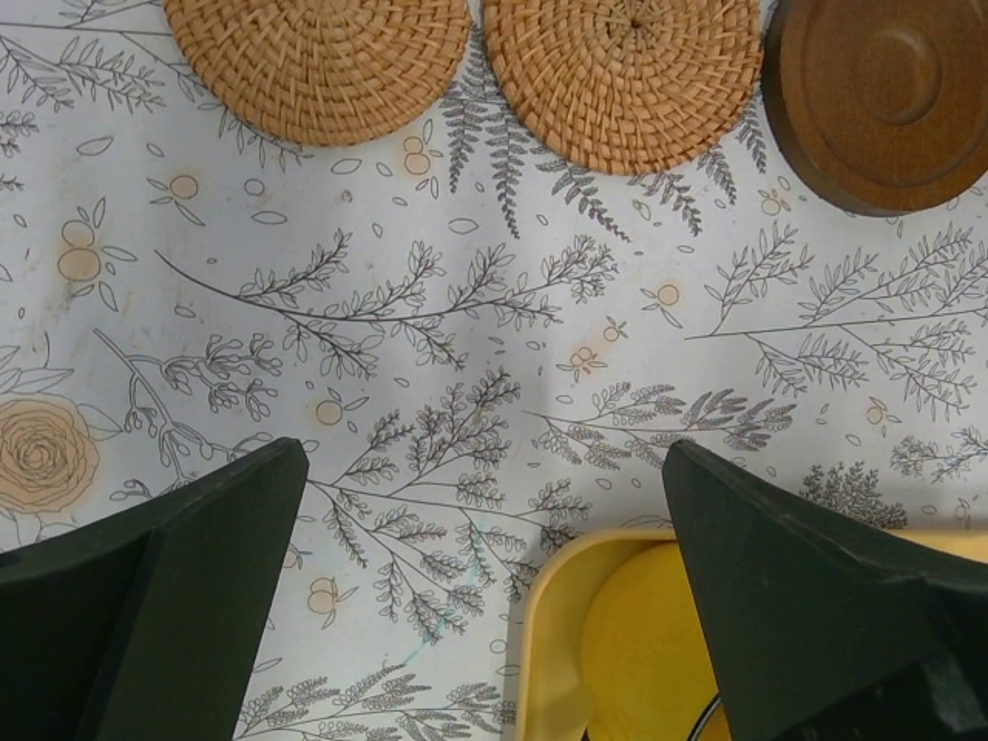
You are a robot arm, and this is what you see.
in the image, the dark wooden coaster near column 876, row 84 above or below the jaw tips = above
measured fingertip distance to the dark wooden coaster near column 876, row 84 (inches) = 9
